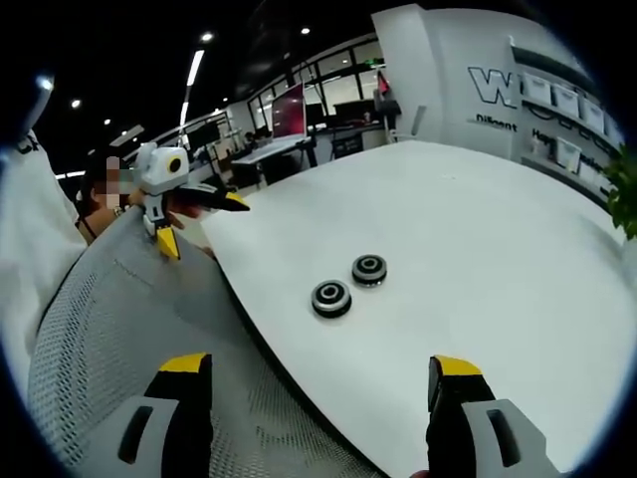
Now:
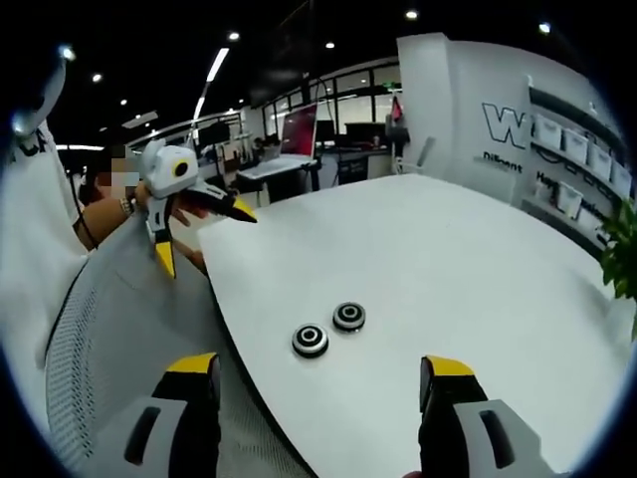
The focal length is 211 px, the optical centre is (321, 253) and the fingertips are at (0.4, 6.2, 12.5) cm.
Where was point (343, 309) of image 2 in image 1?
[362, 261]
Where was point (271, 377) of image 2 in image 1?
[292, 345]
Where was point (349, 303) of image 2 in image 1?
[368, 255]
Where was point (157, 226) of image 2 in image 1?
[156, 217]
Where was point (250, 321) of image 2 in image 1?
[263, 290]
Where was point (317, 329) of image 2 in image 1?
[337, 285]
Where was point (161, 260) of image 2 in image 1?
[163, 244]
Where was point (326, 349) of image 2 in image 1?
[349, 305]
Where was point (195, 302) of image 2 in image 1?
[203, 282]
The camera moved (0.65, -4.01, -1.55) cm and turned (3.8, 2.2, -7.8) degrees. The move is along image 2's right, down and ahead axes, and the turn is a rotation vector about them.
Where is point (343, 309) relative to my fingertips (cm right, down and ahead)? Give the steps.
In image 1: (362, 261)
Lens distortion: small
With the camera's turn undone = (362, 261) rotated by (-3.8, -2.2, 7.8) degrees = (351, 280)
Parallax in y = 280 - 309 = -29 px
Pixels from centre = 280 - 253 = 27 px
Depth = (focal length * move down - pixels from centre * move ahead) / parallax = (211 * (-4.01) - 27 * (-1.55)) / (-29) = (-846.11 - (-41.85)) / (-29) = -804.26 / (-29) = 27.7 cm
Right of the camera ≈ 3.1 cm
Down from the camera ≈ 7.5 cm
From the fingertips = (right, down, depth) - fingertips = (3.1, 7.5, 27.7) - (0.4, 6.2, 12.5) = (2.7, 1.3, 15.2) cm
Is that point where the fingertips would close? no
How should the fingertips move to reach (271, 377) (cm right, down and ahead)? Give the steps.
In image 1: (292, 345)
Lens distortion: too large to triangulate
Depth by eye ≈ 20.8 cm
Right of the camera ≈ -5.7 cm
Down from the camera ≈ 14.4 cm
From the fingertips = (right, down, depth) - fingertips = (-5.7, 14.4, 20.8) - (0.4, 6.2, 12.5) = (-6.1, 8.2, 8.3) cm
Is that point where the fingertips would close? no
